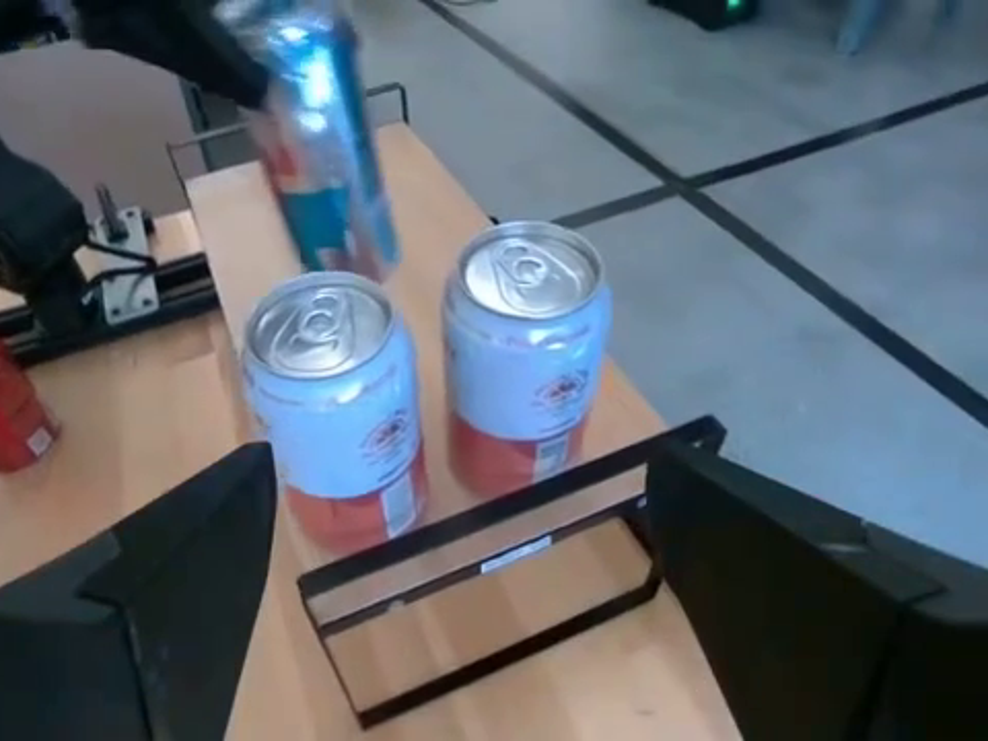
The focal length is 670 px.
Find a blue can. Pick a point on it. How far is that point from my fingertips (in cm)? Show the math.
Where the fingertips would meet: pixel (463, 484), depth: about 10.9 cm
Blue can: pixel (309, 126), depth: about 27.2 cm
Ahead = object depth - fingertip depth = 27.2 - 10.9 = 16.3 cm
Right of the fingertips: about -4.6 cm
Down from the fingertips: about -11.7 cm
Straight-line distance = sqrt(ahead^2 + right^2 + down^2) = sqrt(16.3^2 + (-4.6)^2 + (-11.7)^2) = 20.6 cm
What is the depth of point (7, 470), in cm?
53.7
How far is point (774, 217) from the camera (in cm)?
202.1
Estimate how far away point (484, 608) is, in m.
0.435
